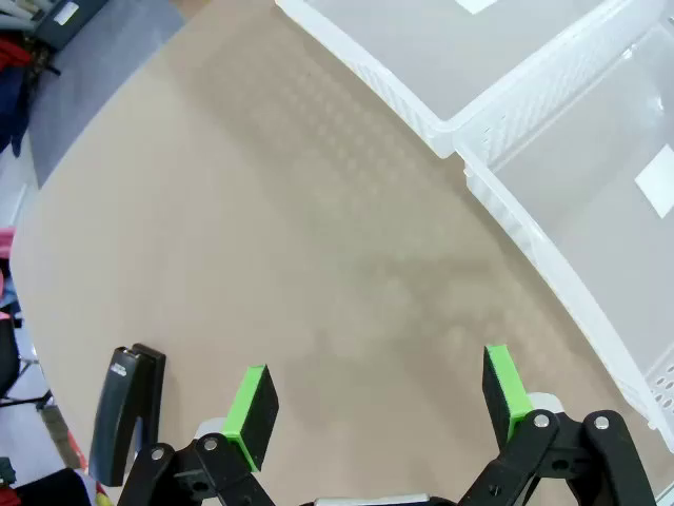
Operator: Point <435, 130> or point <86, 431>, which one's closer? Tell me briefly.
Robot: point <435, 130>
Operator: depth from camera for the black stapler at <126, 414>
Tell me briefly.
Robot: Depth: 23.9 centimetres.
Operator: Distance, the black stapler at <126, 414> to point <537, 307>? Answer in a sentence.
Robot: My estimate is 29.9 centimetres.
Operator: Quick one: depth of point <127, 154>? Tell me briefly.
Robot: Looks like 31.2 centimetres.
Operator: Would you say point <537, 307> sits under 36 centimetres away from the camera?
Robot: yes
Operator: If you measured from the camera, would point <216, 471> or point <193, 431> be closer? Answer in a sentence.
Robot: Point <216, 471> is closest.
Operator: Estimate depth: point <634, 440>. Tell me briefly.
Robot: 19.2 centimetres, roughly.
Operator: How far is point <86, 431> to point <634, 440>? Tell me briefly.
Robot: Best guess: 48.1 centimetres.
